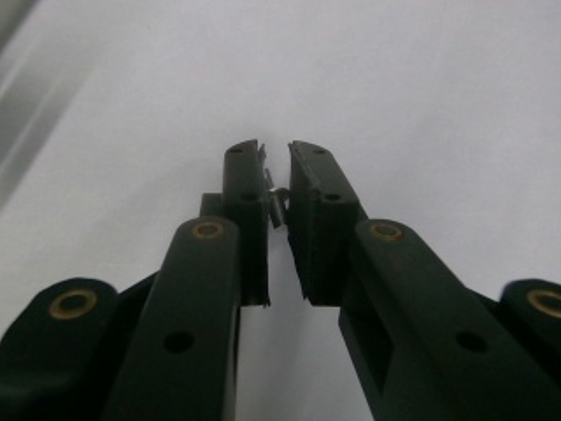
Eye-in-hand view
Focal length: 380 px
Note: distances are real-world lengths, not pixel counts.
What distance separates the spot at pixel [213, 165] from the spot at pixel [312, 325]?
2.3 inches or so.
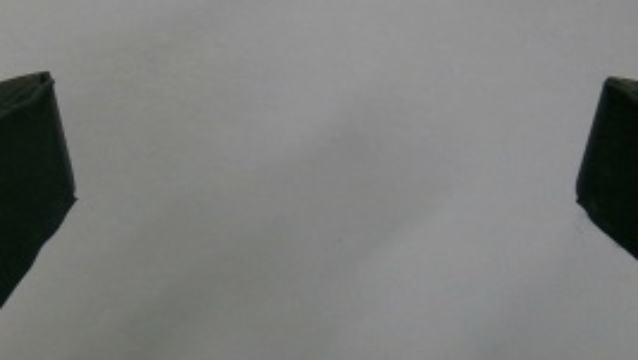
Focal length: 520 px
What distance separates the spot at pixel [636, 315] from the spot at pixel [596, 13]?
4.9 inches or so.
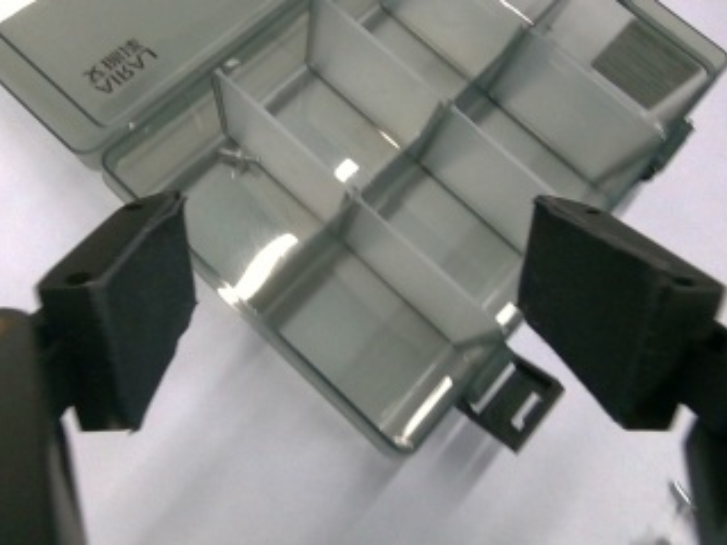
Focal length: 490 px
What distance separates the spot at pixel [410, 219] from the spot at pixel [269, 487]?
4.5 inches or so.
